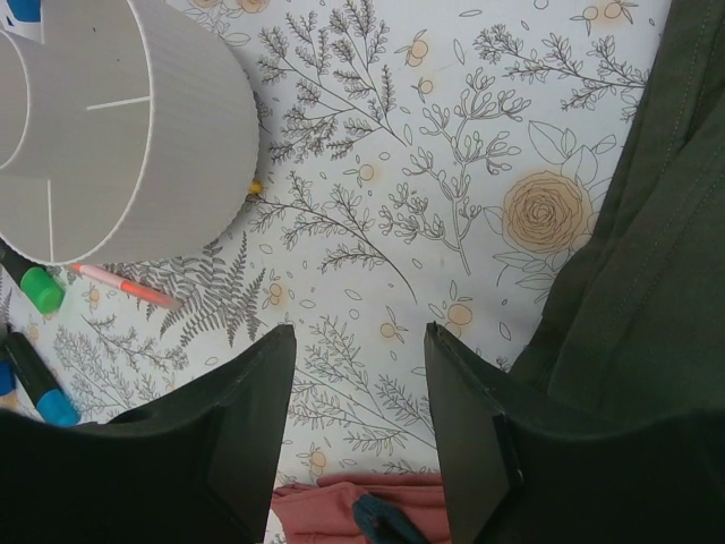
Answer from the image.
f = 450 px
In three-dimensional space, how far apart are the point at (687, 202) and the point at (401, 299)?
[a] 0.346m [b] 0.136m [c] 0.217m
[b]
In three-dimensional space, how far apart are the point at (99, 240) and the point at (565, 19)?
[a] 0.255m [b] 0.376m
[a]
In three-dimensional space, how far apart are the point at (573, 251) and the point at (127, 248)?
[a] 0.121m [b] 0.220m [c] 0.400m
[b]
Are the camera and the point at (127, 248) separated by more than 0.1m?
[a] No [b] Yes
[b]
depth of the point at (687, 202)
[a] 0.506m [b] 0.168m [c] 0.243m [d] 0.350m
[b]
